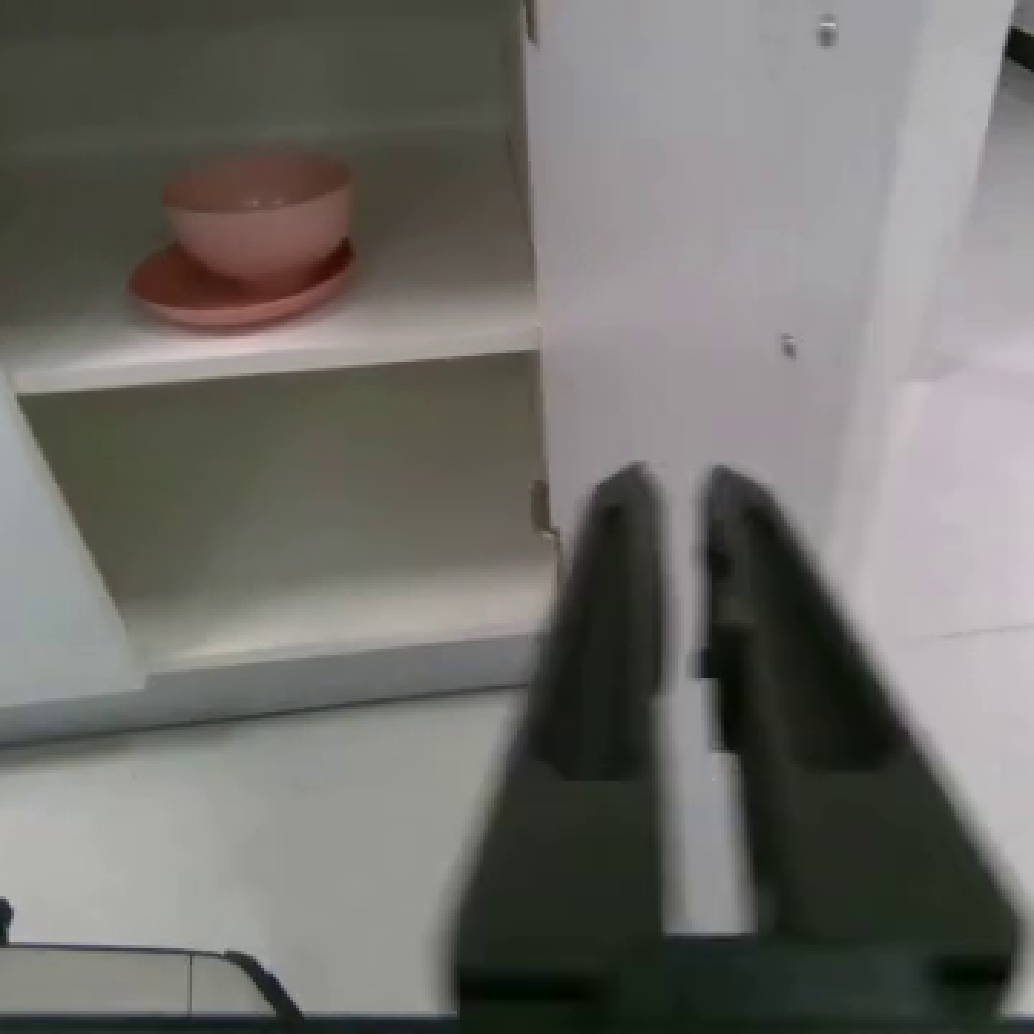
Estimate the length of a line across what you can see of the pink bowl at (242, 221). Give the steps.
Actual size ~ 12.2 cm
Edges: (170, 221), (348, 221)
Apparent size = 348 - 170 = 178 px
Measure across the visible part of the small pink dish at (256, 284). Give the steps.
Actual size ~ 16.1 cm
Edges: (130, 287), (348, 283)
Apparent size = sqrt((348 - 130)**2 + (287 - 283)**2) = 218 px
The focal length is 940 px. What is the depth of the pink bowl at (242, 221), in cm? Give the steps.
Distance from the camera = focal length * actual size / apparent size = 940 * 12.2 / 178 = 64.4 cm
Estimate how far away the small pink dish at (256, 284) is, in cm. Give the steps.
Distance from the camera = focal length * actual size / apparent size = 940 * 16.1 / 218 = 69.4 cm
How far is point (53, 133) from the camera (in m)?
0.939
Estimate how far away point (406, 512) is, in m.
0.916
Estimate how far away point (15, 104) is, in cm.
91.2
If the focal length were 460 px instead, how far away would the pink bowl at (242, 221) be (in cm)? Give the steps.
Distance from the camera = focal length * actual size / apparent size = 460 * 12.2 / 178 = 31.5 cm
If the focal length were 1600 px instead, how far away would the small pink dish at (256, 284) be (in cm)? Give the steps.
Distance from the camera = focal length * actual size / apparent size = 1600 * 16.1 / 218 = 118.2 cm
